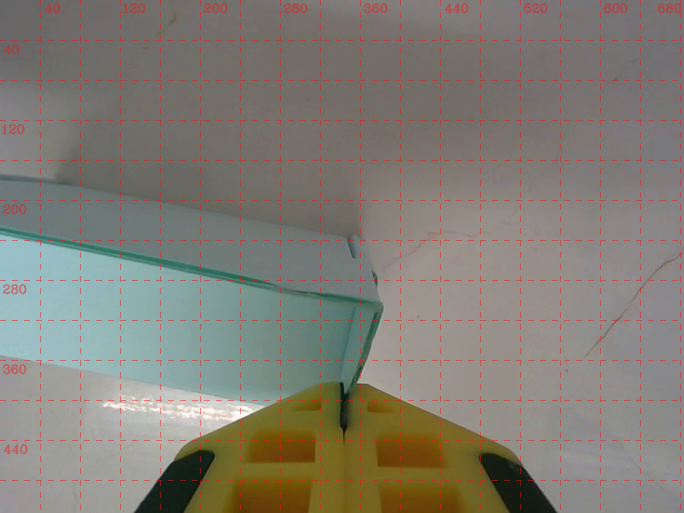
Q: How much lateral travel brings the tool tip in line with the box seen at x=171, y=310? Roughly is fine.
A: Left 42 millimeters
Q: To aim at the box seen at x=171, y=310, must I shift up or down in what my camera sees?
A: Up
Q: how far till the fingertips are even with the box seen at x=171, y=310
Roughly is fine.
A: 15 millimeters
